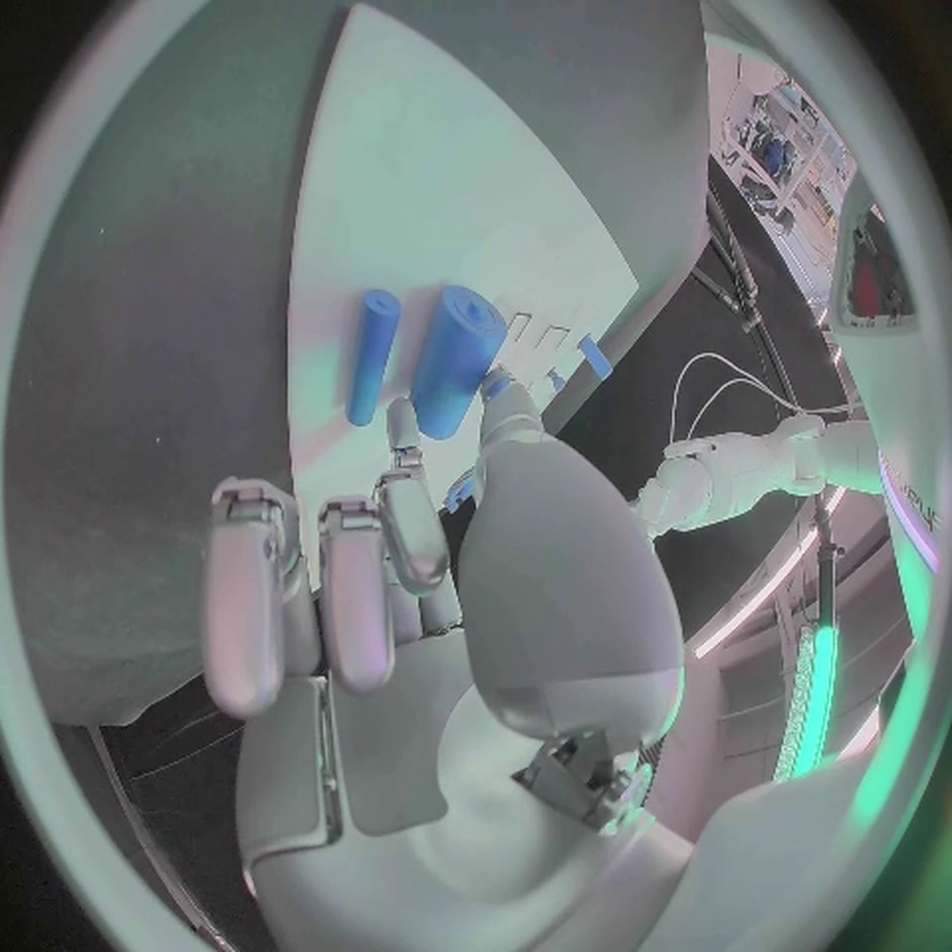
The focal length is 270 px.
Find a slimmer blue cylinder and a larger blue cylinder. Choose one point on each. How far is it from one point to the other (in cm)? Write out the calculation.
Slimmer blue cylinder: at (373, 356), depth ~ 9.2 cm
Larger blue cylinder: at (459, 361), depth ~ 10.9 cm
Offset in the image plane ~ 3.1 cm
Depth offset = 10.9 - 9.2 = 1.7 cm
Total distance = sqrt(offset in the image plane**2 + depth offset**2) = sqrt(3.1**2 + 1.7**2) = 3.5 cm
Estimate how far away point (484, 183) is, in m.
0.076
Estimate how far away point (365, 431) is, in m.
0.147
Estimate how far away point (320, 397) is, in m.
0.106
